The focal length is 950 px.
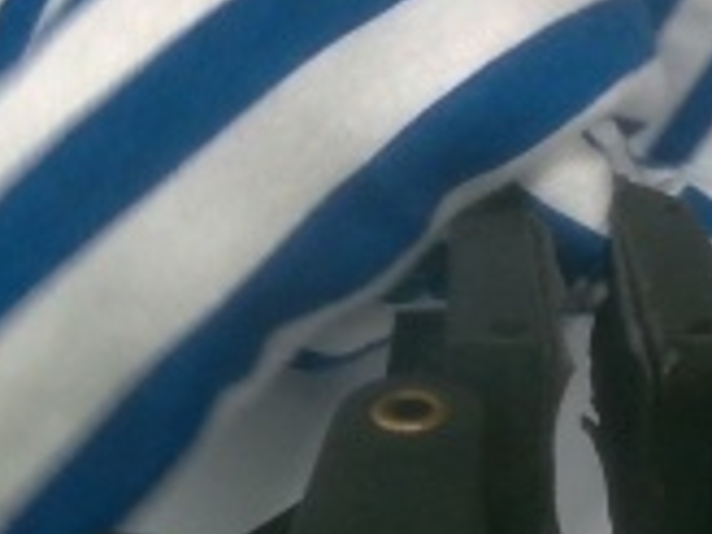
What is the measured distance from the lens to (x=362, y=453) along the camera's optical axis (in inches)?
2.68

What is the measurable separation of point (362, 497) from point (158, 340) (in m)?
0.043

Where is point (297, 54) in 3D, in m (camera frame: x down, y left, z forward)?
(-0.022, 0.006, 0.099)

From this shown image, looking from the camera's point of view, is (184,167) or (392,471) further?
(184,167)

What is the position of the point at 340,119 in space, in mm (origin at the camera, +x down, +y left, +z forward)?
(-15, 1, 98)

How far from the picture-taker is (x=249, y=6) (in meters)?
0.101

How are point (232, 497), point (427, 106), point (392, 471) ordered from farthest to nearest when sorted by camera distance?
point (232, 497) > point (427, 106) > point (392, 471)

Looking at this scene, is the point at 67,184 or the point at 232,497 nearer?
the point at 67,184

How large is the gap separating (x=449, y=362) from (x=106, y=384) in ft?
0.132

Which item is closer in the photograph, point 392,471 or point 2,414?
point 392,471

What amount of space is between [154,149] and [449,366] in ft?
0.133

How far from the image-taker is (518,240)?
94 mm

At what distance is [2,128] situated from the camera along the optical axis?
0.338 feet

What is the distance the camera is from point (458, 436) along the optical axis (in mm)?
69

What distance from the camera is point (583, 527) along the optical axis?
150 millimetres

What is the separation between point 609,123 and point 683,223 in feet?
0.074

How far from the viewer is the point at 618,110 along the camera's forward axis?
11.3 cm

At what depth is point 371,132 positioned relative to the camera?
9.8cm

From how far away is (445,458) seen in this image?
0.218 feet

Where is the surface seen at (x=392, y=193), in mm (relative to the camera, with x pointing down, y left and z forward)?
(-8, -4, 99)

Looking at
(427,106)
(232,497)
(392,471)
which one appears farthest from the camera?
(232,497)

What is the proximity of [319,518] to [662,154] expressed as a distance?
0.124 m
